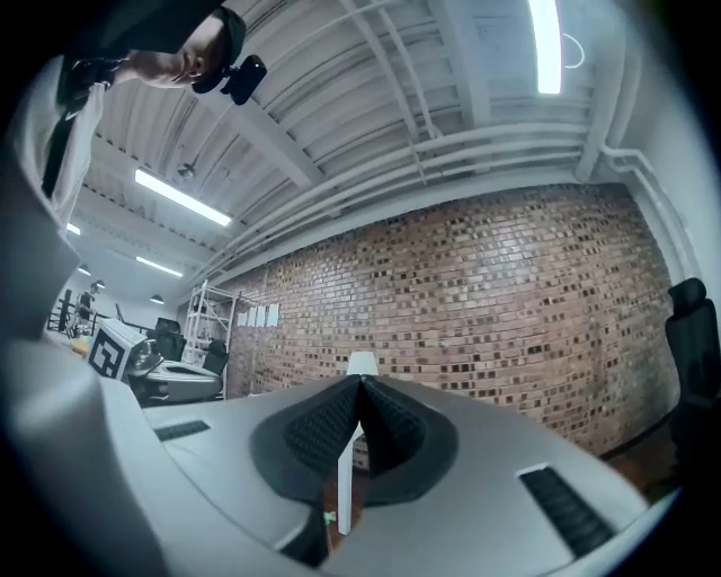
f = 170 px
From where the picture was taken, point column 456, row 218 is about 1.239 meters away.
From where the picture was taken, point column 437, row 259 is about 1.227 meters away.
From where the picture was taken, point column 434, row 276 is about 1.205 meters away.
From where the picture was taken, point column 490, row 376 is about 0.836 meters away.
